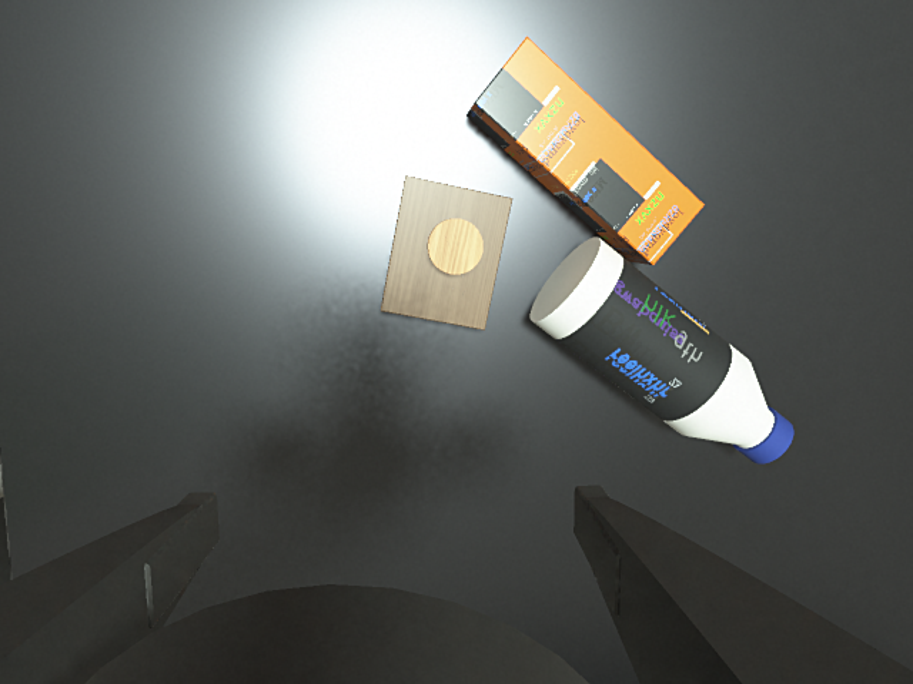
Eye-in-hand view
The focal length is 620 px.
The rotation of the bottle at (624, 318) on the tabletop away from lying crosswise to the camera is 37°.
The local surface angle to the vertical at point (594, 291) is 86°.
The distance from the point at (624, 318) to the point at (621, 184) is 0.067 metres.
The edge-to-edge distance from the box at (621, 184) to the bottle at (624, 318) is 0.006 metres.
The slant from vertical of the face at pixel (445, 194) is 90°.
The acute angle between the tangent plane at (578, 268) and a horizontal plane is 90°.
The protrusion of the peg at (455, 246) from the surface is 0.007 metres.
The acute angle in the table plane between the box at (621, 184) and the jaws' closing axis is 40°.
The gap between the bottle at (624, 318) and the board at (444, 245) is 0.022 metres.
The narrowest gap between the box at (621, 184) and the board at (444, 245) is 0.018 metres.
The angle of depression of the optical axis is 78°.
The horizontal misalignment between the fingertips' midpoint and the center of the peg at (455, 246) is 0.068 metres.
